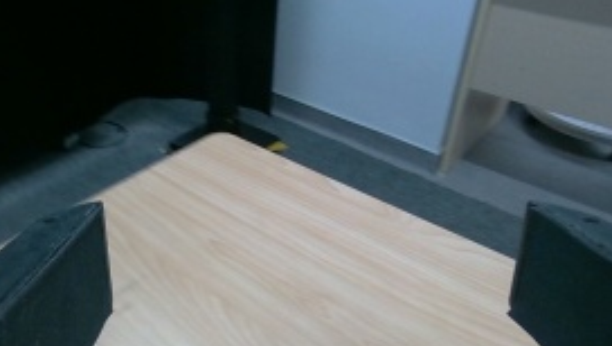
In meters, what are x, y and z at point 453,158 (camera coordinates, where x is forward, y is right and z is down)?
(1.750, 0.508, -0.049)

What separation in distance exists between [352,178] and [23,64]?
1086 millimetres

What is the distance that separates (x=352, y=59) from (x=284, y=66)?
308 millimetres

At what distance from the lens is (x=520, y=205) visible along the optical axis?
1600 mm

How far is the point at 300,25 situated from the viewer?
178.6 centimetres

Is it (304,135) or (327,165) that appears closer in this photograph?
(327,165)

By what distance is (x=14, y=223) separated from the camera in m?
1.391

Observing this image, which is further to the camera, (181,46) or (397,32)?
(181,46)

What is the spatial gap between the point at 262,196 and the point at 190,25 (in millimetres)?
1292

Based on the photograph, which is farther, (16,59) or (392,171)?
(392,171)

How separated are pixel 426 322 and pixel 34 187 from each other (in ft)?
4.890

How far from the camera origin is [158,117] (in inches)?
77.30

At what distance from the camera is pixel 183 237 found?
20.46 inches

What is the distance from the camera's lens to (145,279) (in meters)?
0.465

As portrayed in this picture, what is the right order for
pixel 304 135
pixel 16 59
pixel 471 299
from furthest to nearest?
pixel 304 135 > pixel 16 59 > pixel 471 299

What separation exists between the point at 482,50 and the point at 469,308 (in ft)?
3.919

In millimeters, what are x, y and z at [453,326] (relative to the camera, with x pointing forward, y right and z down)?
(444, 131, 139)

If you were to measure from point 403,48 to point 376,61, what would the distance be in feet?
0.363

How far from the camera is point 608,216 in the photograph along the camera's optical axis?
1.570m

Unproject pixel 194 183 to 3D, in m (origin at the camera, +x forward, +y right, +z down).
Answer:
(0.602, -0.140, 0.013)

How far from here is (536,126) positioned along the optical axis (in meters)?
2.032

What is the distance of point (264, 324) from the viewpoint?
0.430 meters

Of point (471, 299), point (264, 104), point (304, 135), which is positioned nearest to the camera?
point (471, 299)
